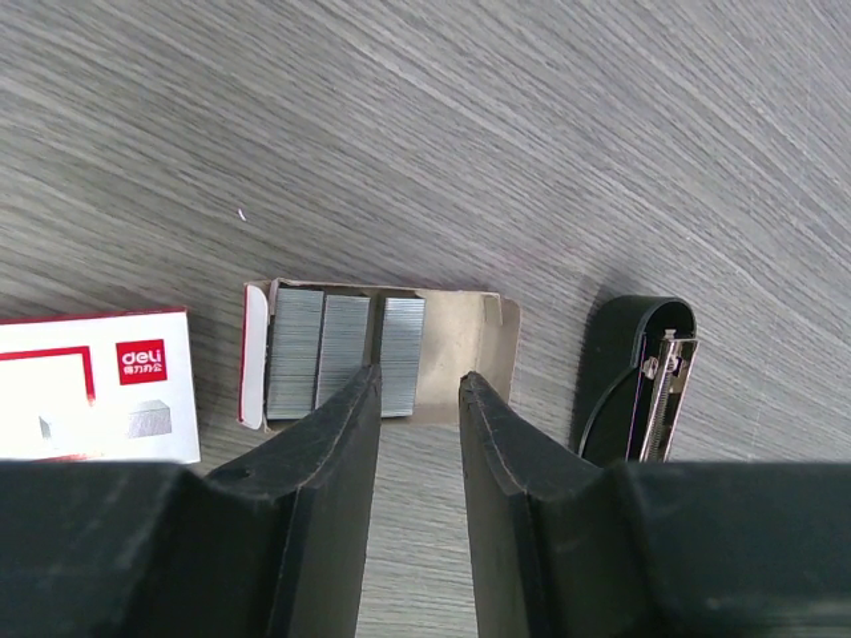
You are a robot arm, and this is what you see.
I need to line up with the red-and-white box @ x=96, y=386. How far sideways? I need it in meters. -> left by 0.073
